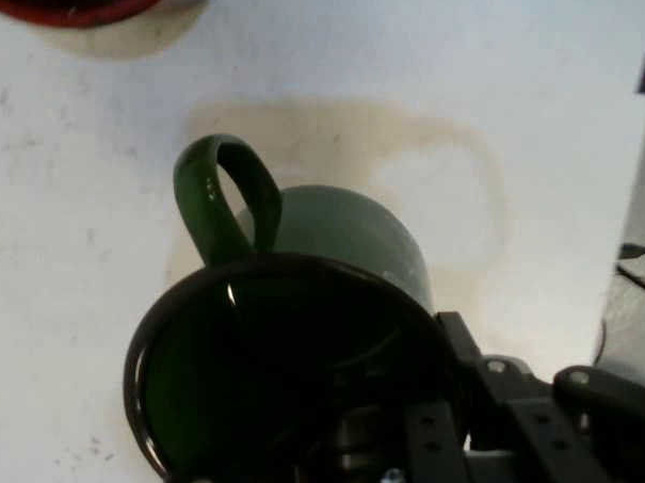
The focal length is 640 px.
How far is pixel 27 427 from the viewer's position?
345 mm

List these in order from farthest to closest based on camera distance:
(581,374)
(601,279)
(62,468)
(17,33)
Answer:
(62,468) → (601,279) → (17,33) → (581,374)

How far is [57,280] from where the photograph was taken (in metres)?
0.318

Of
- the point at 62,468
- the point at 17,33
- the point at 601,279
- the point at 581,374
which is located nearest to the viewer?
the point at 581,374

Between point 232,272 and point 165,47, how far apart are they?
174 mm

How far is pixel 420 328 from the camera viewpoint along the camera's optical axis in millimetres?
149

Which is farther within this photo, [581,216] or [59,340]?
[59,340]

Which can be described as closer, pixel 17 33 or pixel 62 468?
pixel 17 33

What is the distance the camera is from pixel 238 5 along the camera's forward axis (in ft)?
0.903

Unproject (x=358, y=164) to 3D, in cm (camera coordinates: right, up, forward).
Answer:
(1.7, 3.5, 29.4)

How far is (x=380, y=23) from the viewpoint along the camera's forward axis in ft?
0.903

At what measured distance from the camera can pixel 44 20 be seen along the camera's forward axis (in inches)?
7.65

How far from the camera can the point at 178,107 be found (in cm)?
28.9

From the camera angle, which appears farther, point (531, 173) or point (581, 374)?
point (531, 173)

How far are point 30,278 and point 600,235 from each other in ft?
0.894

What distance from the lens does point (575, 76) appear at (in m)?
0.279

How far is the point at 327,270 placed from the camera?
14.2 cm

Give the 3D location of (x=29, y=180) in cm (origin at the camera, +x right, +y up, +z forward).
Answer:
(-13.7, 2.8, 30.2)

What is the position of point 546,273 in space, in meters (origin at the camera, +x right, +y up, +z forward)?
(0.106, -0.015, 0.307)

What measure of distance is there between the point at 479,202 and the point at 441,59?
6.7cm

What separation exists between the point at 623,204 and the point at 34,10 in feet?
0.820

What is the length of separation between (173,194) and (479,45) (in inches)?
5.99

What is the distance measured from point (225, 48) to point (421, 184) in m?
0.106
